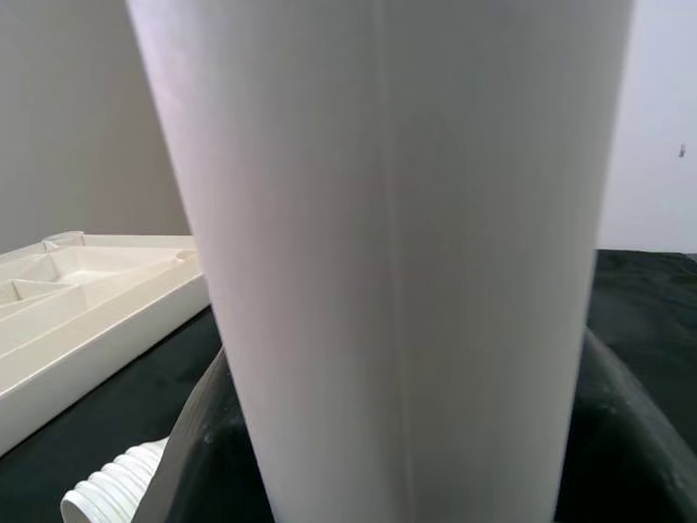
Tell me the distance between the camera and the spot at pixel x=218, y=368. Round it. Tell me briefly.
Somewhere near 7cm.

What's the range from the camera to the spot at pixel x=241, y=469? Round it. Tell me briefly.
Depth: 6cm.

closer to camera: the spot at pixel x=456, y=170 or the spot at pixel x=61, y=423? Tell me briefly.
The spot at pixel x=456, y=170, it seems.

